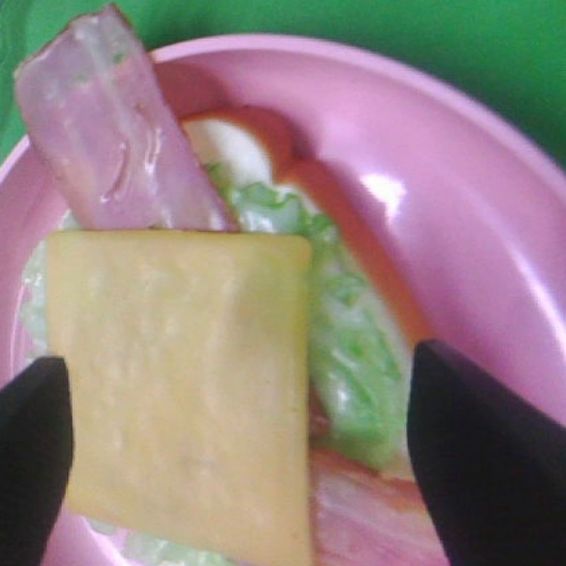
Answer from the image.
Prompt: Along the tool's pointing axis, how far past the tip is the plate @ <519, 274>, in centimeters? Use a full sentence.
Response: In the pointing direction, the distance still to close between the jaws and the plate @ <519, 274> is 4.3 centimeters.

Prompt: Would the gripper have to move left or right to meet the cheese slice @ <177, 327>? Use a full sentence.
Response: Relative to the gripper, the cheese slice @ <177, 327> is on the left.

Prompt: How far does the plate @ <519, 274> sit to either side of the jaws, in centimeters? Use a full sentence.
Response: The side-to-side move that centers the gripper on the plate @ <519, 274> is 7.0 centimeters right.

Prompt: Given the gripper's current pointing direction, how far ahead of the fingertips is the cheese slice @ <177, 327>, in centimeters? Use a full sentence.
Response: Moving straight along its axis, the tool tip reaches the level of the cheese slice @ <177, 327> after 5.4 centimeters.

